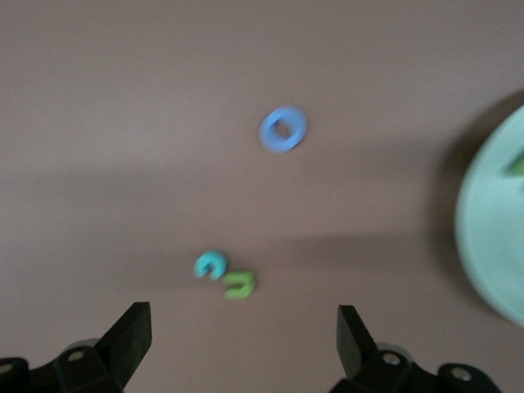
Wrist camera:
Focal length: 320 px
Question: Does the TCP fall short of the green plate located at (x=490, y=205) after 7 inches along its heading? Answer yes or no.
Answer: No.

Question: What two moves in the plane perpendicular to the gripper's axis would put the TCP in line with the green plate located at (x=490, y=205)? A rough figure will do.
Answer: Right: 7 inches, then up: 2 inches.

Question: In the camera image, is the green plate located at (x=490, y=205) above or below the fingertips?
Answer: Above.

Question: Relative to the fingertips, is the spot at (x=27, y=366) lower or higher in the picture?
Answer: Lower.

